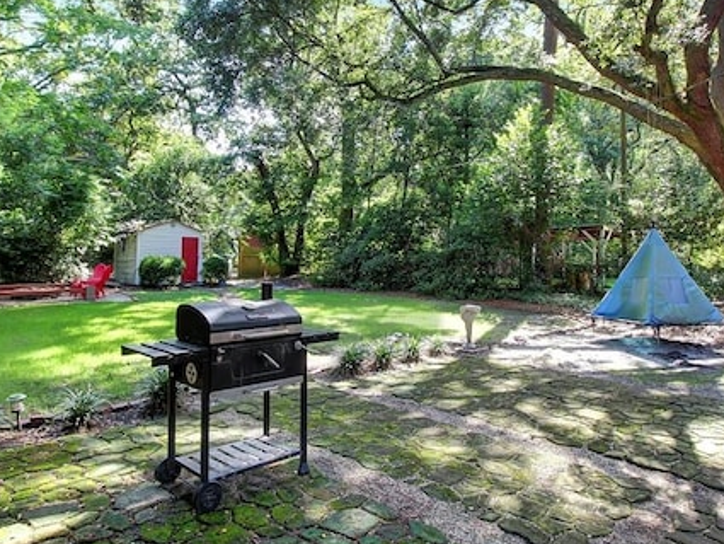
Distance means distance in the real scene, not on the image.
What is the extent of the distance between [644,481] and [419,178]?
49.0 ft

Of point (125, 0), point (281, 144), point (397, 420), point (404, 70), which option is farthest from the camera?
point (281, 144)

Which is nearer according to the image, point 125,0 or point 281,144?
point 125,0

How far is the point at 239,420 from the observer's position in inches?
178

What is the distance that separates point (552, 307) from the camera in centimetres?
1272

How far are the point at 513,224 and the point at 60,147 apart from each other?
12.2 m

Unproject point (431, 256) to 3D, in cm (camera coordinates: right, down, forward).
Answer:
(210, -46, 1620)

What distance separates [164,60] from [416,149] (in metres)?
9.89

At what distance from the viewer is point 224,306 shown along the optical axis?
10.2 feet

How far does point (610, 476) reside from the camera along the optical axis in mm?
3407

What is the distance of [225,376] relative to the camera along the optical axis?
3.02 m

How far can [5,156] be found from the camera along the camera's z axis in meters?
14.0

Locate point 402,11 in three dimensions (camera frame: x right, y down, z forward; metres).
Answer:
(0.87, -5.46, 11.42)

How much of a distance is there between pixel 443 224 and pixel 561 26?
780 centimetres

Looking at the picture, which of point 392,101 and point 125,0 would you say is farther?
point 392,101

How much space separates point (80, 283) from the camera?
14.3 m

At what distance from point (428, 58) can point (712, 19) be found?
17.4ft

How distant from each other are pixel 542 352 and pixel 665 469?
4105 mm

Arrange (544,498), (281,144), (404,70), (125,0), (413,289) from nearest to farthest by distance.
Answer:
(544,498), (125,0), (404,70), (413,289), (281,144)

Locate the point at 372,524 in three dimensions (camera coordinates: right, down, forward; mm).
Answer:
(57, 1299, 2829)

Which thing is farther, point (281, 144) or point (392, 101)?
point (281, 144)

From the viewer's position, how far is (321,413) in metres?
4.71
